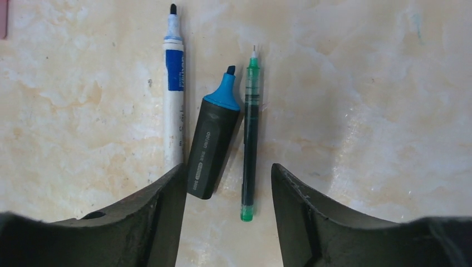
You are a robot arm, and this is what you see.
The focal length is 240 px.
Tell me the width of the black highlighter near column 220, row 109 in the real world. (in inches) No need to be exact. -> It measures about 1 in.
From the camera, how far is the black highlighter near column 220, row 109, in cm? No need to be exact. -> Maybe 16 cm.
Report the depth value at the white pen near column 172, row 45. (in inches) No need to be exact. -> Maybe 6 in.
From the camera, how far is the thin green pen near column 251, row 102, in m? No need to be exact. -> Depth: 0.16 m.
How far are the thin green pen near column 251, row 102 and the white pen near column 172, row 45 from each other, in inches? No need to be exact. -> Looks like 3 in.
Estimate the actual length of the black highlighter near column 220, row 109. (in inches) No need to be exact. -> About 4 in, I think.
